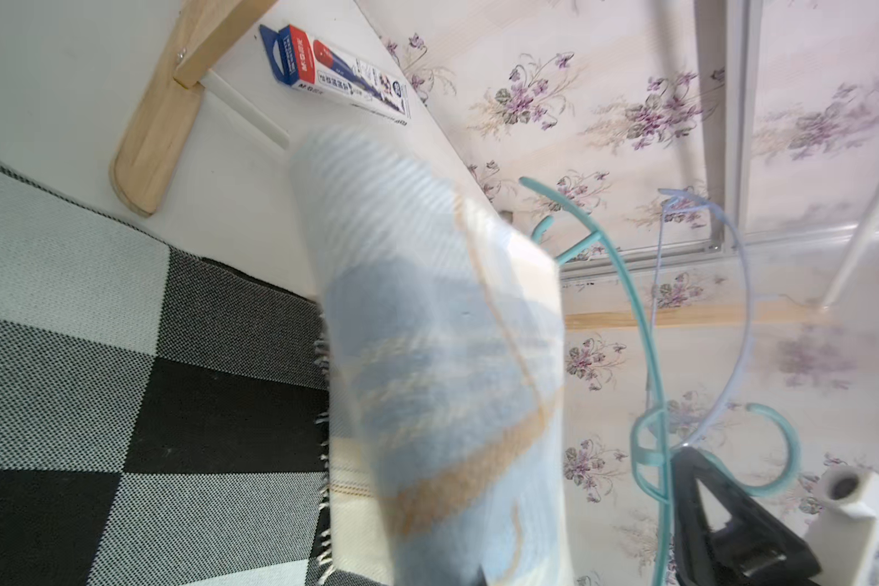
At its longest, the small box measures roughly 19.0 cm.
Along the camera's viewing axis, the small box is 37.7 cm out.
